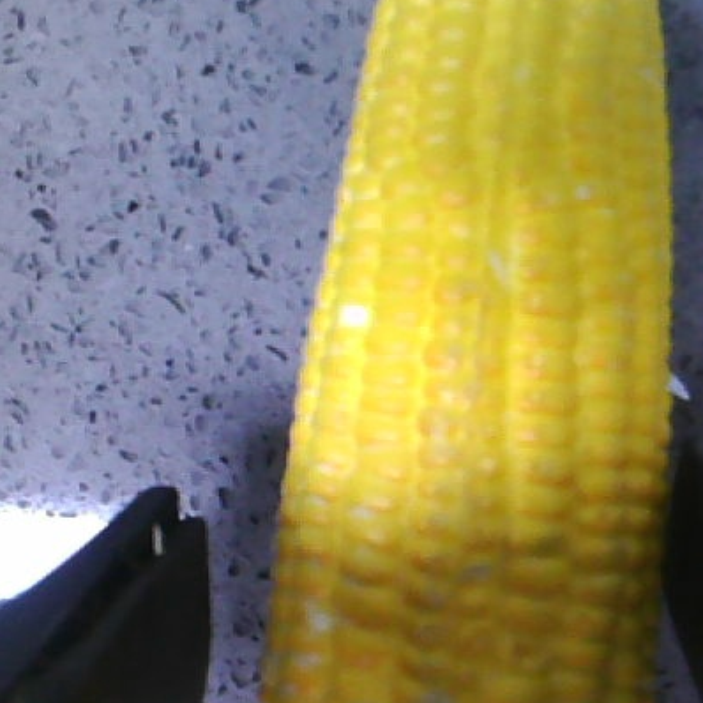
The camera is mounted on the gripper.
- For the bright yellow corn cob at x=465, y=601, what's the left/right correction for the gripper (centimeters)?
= 0.3 right
